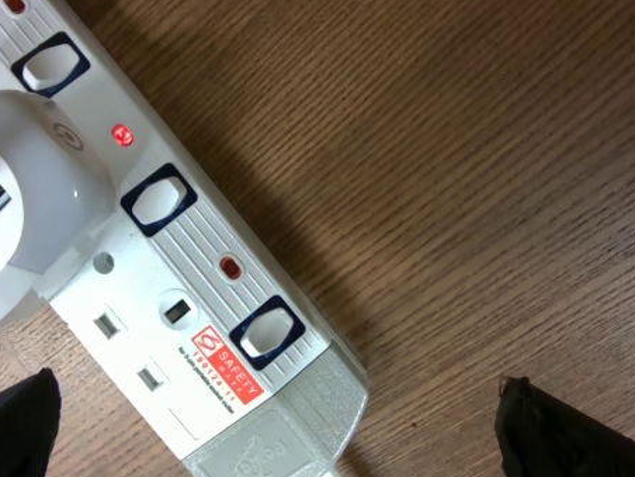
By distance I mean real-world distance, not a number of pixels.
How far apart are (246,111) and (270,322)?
0.072 meters

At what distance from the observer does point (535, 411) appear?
0.085 m

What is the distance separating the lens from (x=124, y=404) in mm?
176

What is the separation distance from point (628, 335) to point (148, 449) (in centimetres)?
18.0

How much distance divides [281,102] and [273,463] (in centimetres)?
11.9

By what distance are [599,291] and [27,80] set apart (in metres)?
0.196

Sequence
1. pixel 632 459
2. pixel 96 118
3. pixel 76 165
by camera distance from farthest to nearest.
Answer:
pixel 96 118
pixel 76 165
pixel 632 459

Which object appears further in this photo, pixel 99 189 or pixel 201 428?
pixel 201 428

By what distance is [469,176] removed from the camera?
0.154m

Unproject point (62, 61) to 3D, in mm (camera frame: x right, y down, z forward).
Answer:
(-80, -56, 135)

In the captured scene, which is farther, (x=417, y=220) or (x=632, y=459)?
(x=417, y=220)

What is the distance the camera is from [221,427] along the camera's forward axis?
0.145m

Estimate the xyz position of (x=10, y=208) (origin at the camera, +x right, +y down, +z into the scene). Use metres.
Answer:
(-0.075, -0.007, 0.104)

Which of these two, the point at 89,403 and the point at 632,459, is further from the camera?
the point at 89,403

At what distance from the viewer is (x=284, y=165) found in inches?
6.20

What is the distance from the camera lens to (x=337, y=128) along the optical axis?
0.507ft

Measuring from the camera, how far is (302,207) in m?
0.159

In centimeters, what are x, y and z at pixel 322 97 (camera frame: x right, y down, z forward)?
(0.1, -4.7, 15.3)

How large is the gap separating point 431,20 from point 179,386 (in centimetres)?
14.3

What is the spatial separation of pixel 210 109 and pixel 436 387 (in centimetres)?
12.7

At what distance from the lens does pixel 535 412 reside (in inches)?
3.36

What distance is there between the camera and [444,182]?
155mm

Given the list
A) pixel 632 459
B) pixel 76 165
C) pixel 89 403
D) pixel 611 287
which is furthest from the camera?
pixel 89 403
